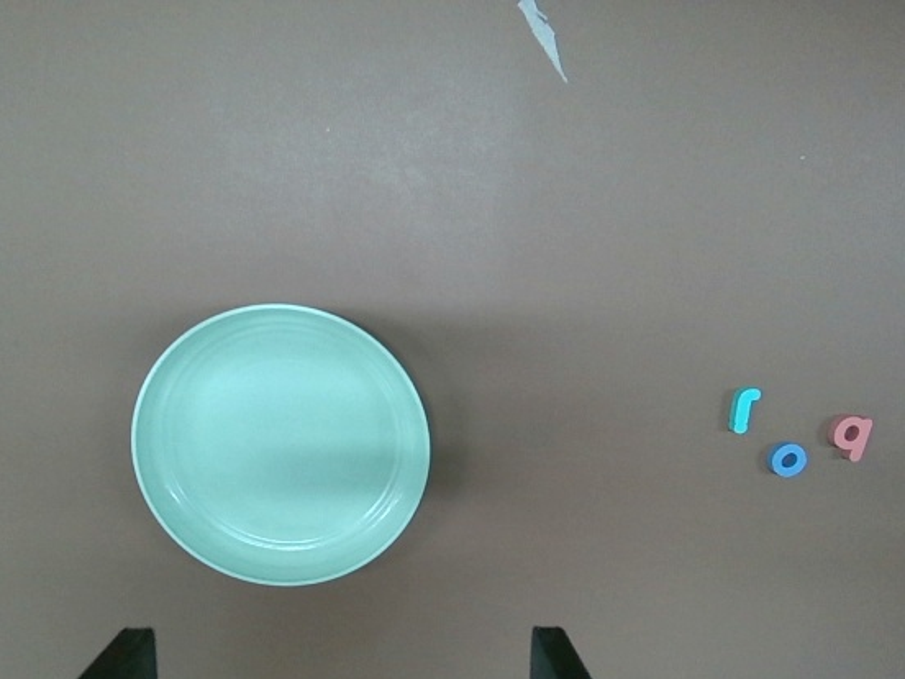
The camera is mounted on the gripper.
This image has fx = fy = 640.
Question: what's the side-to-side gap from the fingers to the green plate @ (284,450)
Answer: For the green plate @ (284,450): 6.1cm left.

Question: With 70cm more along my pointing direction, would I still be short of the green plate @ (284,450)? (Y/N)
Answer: N

